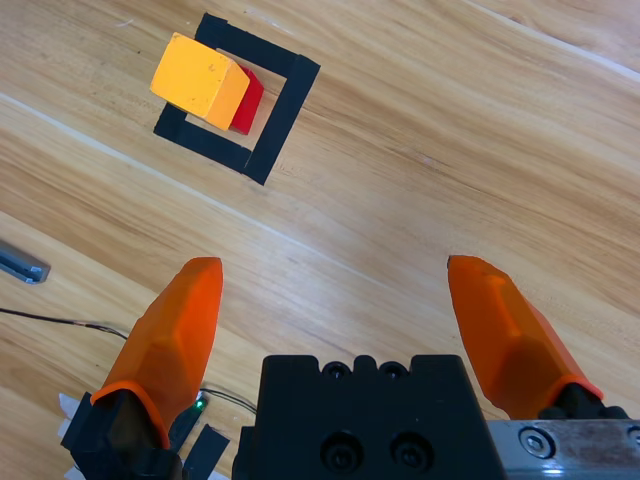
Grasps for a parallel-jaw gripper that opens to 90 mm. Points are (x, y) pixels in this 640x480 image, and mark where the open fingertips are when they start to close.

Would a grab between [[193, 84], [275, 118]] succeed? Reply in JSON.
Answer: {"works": false, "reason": "finger_hits_object"}

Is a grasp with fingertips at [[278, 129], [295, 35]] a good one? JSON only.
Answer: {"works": false, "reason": "misses"}

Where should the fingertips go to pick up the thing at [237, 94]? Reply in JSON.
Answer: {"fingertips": [[158, 62], [266, 109]]}

